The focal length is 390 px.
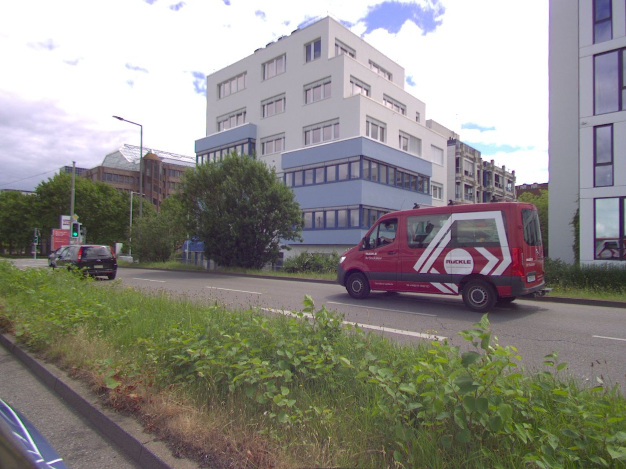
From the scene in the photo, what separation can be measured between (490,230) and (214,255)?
15.7m

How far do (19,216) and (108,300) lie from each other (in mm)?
78515

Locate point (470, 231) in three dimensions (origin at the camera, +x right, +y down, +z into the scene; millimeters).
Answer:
(3537, -56, 8589)

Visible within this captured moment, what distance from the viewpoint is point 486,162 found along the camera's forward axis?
65254 millimetres

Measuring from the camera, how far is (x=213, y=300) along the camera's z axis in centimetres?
1057

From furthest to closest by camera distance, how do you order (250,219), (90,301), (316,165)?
(316,165) > (250,219) > (90,301)

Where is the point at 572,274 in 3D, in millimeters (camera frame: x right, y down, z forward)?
(4877, 727, 7110)

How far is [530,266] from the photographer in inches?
292

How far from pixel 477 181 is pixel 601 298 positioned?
180ft

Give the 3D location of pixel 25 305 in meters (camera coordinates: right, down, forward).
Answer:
(-5.08, 1.23, 7.18)

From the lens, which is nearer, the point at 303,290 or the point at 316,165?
the point at 303,290

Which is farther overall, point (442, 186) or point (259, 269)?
point (442, 186)

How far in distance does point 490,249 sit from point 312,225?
81.8ft

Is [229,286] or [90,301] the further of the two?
[229,286]

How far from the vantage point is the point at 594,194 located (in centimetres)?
1850

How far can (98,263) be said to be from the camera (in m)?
15.5

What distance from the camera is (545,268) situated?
7254 mm

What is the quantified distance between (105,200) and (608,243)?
70.7 metres

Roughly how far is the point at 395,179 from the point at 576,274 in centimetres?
2629

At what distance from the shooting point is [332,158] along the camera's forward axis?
1221 inches

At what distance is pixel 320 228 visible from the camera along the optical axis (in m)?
38.6

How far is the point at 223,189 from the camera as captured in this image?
19.0 meters

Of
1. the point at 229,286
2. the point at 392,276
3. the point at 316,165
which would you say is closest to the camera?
the point at 392,276
